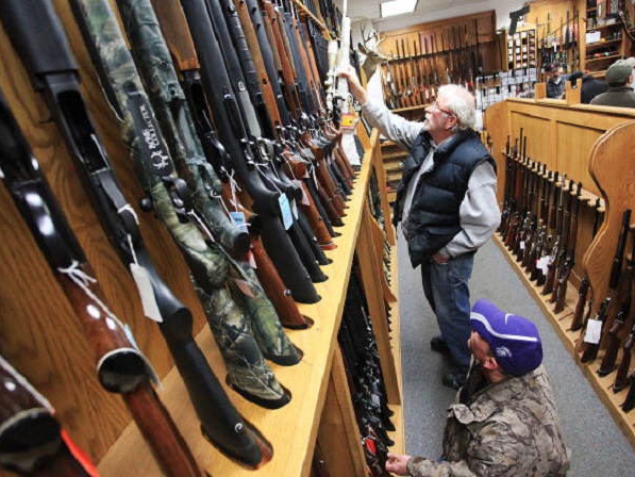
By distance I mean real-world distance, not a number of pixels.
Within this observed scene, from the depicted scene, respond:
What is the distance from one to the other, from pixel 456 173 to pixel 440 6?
6.01 meters

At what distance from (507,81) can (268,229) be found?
600 cm

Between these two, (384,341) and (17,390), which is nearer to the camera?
(17,390)

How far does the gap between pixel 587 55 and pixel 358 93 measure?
6510 mm

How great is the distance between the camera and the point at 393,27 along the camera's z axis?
6.92 meters

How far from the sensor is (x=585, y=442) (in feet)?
5.99

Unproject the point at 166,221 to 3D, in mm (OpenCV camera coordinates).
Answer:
(-199, -22, 527)

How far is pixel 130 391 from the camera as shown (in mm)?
368

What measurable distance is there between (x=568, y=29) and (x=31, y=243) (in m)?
7.68

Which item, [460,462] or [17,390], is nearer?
[17,390]

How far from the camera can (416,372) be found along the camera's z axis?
2.49 meters

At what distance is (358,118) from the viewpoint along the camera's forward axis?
2514 mm

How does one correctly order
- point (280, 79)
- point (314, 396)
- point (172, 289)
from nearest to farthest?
point (314, 396) < point (172, 289) < point (280, 79)

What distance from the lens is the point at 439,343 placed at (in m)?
2.61

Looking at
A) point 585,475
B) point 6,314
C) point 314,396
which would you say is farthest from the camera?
point 585,475

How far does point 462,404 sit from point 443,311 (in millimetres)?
904

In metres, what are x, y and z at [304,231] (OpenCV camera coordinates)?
(-0.03, -0.02, 0.89)

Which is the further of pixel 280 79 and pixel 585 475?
pixel 585 475

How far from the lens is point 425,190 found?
2.07 metres

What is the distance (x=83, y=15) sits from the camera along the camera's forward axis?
45 cm

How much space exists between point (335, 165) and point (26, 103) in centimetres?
113

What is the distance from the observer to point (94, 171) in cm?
42

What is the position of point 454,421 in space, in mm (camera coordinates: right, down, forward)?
(476, 631, 1348)
